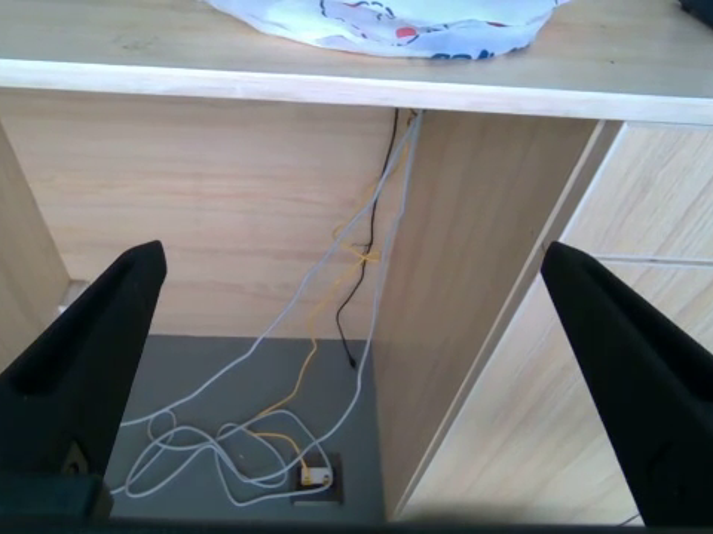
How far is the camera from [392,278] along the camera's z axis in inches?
41.50

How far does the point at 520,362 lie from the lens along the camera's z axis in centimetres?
56.1

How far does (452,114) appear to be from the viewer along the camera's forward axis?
27.86 inches

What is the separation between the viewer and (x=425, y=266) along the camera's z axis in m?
0.810

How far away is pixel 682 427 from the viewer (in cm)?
8.4

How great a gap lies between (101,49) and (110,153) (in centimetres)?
65.4

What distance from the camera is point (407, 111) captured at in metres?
0.850

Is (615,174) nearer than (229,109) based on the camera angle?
Yes

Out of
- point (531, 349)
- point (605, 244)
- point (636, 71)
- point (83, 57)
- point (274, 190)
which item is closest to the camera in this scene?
point (83, 57)

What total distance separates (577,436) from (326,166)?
1.959 feet

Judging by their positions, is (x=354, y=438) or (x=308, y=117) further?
(x=354, y=438)

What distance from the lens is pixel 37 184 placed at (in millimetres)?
927

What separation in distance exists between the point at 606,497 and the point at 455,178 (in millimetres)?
620

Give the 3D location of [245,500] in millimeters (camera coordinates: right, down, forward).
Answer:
(-233, 494, 1035)

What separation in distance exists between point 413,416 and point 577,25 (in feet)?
2.046

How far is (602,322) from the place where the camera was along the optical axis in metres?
0.109

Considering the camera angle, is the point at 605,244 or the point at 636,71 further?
the point at 605,244

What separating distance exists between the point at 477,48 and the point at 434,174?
435mm

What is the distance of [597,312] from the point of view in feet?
0.362

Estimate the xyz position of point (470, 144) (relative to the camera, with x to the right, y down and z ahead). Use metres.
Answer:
(0.141, -0.152, 0.635)

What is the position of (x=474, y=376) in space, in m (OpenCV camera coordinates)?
(0.138, 0.128, 0.596)

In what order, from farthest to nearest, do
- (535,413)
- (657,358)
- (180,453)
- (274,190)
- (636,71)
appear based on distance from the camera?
(180,453) > (274,190) > (535,413) > (636,71) > (657,358)

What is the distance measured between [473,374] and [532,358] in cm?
7.6
